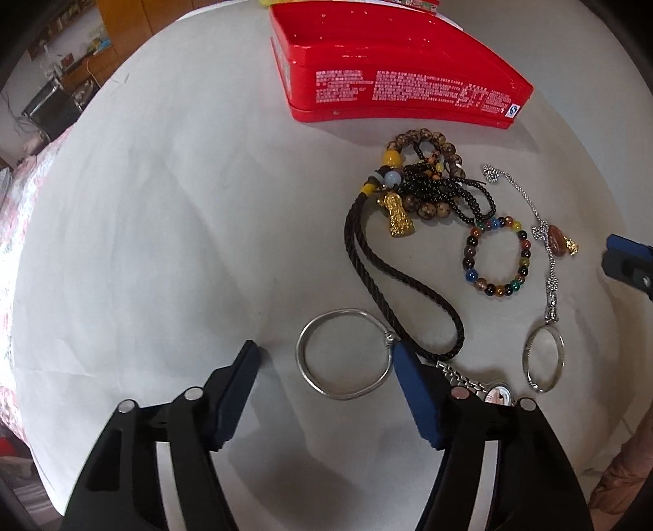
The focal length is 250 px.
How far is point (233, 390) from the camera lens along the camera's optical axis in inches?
3.12

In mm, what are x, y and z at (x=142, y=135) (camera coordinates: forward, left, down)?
(165, 180, -139)

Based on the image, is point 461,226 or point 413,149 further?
point 413,149

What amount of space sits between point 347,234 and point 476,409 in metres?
0.106

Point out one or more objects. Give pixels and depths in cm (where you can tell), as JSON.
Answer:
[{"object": "silver chain", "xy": [547, 253]}, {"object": "black cord", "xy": [351, 235]}, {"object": "open red tin box", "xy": [391, 82], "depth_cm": 14.0}, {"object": "watch band", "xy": [463, 381]}, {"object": "multicoloured bead bracelet", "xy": [495, 255]}]

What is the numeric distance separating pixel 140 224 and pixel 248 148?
96mm

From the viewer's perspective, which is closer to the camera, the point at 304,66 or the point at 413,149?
the point at 304,66

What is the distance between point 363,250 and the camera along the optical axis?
13.5 cm

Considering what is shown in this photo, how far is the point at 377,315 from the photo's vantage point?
0.128m

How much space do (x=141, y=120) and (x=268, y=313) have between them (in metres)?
0.258

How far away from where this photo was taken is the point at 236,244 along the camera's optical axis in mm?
136

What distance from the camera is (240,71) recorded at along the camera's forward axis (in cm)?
19.6

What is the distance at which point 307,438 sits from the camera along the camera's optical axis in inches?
4.21

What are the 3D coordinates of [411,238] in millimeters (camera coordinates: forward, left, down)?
(142, -51, -24)

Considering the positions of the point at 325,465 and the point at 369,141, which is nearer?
the point at 325,465

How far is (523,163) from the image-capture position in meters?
0.177

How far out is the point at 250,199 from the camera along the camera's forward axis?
14.5 cm

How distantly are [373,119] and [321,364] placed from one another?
186 millimetres
